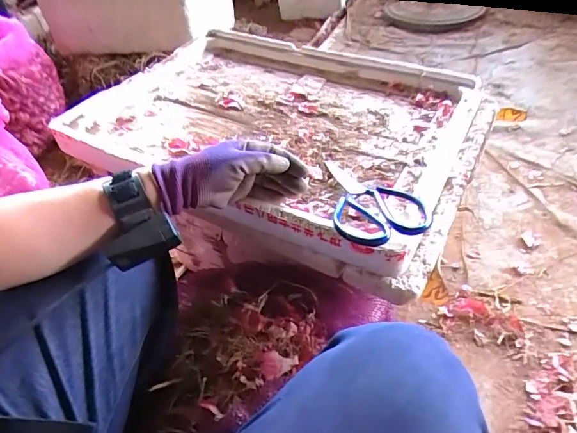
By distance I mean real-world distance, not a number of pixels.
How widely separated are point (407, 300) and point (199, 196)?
0.852 feet

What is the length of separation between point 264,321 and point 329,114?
1.100 feet

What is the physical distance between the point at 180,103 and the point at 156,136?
0.280 ft

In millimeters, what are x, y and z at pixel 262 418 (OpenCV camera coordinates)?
(-21, 160, 325)

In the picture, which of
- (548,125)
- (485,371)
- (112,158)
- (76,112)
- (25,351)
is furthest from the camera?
(548,125)

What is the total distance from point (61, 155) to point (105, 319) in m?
1.004

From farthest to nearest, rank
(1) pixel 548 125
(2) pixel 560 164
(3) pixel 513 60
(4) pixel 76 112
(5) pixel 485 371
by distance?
(3) pixel 513 60 > (1) pixel 548 125 > (2) pixel 560 164 > (5) pixel 485 371 > (4) pixel 76 112

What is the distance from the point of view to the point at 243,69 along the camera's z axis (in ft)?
2.383

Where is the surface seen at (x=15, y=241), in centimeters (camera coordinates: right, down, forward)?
(-24.4, 2.2, 36.7)

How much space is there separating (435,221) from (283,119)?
0.278 meters

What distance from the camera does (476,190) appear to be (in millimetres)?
995

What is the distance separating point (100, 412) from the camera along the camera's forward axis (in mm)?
408

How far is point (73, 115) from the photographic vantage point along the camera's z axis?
63.1 cm

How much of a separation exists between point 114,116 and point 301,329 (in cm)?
44.6

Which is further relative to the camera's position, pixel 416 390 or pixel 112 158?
pixel 112 158

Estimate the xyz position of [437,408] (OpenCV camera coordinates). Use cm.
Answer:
(10.0, 12.9, 27.5)

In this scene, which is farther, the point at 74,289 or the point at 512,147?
the point at 512,147

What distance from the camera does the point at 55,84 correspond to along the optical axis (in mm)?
1291

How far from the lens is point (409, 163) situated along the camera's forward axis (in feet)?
1.863

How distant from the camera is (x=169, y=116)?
664 millimetres

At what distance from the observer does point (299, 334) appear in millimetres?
533

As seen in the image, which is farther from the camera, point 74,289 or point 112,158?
point 112,158

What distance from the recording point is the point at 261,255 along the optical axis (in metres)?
0.657
